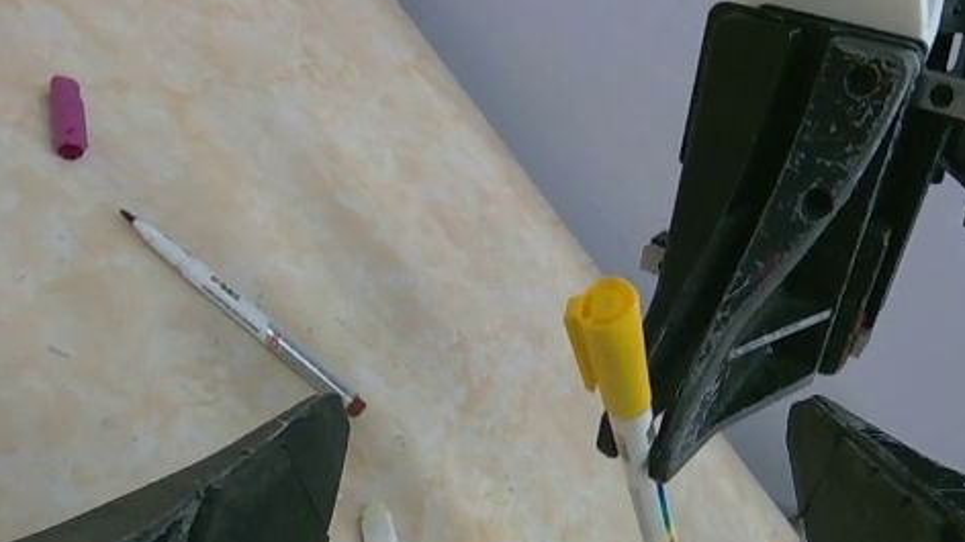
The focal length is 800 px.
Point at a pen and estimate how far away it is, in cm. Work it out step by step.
Position in the image: (195, 271)
Opposite edges: (122, 212), (362, 409)
Size in the image = √((362 - 122)² + (409 - 212)²) = 310 px
Physical size ≈ 13.4 cm
Distance = focal length · physical size / size in the image = 800 · 13.4 / 310 = 34.6 cm
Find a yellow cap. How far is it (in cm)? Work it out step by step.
Position in the image: (604, 320)
Opposite edges: (574, 353), (645, 345)
Size in the image = √((645 - 574)² + (353 - 345)²) = 71 px
Physical size ≈ 1.4 cm
Distance = focal length · physical size / size in the image = 800 · 1.4 / 71 = 15.8 cm
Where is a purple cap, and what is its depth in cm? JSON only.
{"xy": [64, 95], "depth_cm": 34.7}
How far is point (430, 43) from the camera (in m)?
0.837
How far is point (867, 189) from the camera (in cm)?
21.6
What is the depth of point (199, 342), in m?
0.334
